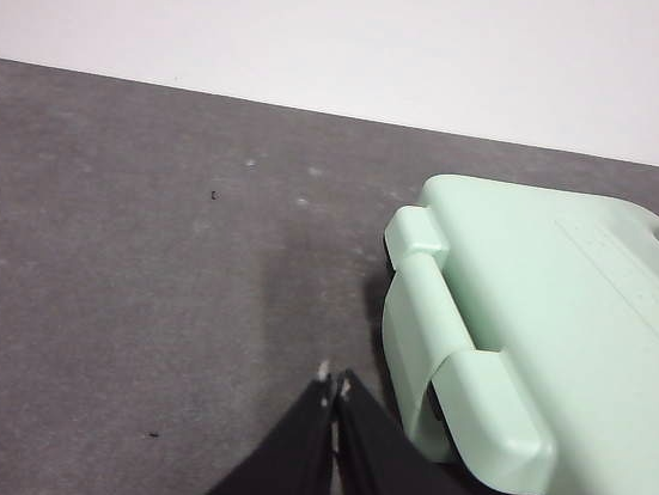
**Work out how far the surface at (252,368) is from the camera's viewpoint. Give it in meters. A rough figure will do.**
~0.29m

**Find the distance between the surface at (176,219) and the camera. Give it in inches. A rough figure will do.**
~16in

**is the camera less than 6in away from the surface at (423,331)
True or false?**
false

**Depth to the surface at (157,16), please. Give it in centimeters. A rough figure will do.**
~62cm

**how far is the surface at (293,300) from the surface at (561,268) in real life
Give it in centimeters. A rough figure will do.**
~16cm

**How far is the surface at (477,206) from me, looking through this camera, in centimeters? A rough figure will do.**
~31cm

